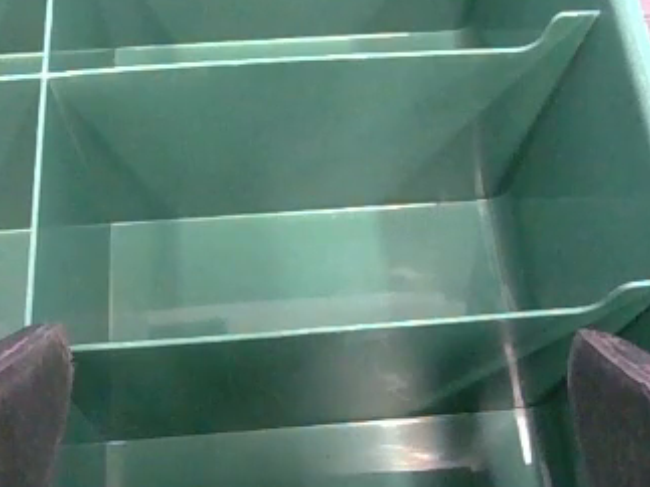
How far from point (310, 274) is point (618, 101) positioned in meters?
0.096

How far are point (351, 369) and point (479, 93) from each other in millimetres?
70

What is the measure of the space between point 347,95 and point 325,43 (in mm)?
75

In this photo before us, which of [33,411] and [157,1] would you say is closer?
[33,411]

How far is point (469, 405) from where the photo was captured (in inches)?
8.20

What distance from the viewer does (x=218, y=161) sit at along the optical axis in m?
0.213

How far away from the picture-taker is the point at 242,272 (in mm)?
232

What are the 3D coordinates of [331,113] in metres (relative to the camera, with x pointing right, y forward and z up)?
(0.001, 0.199, 0.030)

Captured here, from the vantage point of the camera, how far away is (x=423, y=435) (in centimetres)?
21.5

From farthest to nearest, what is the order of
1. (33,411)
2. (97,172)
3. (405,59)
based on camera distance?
(97,172)
(405,59)
(33,411)

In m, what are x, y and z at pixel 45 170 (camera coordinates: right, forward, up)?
(-0.055, 0.172, 0.014)

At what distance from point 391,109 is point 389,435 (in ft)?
0.261

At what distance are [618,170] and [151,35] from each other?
14.6 centimetres

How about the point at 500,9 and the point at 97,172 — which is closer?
the point at 97,172

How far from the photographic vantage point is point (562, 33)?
179 millimetres

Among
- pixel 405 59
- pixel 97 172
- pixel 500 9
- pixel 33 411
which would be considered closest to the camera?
pixel 33 411

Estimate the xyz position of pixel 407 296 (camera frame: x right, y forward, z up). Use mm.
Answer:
(22, 230, -14)

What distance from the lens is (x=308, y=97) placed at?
193mm

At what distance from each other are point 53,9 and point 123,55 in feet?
0.221

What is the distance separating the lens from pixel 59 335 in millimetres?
146

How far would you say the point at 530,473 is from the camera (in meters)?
0.211

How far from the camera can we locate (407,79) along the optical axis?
0.190m

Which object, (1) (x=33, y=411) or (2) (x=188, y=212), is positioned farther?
(2) (x=188, y=212)
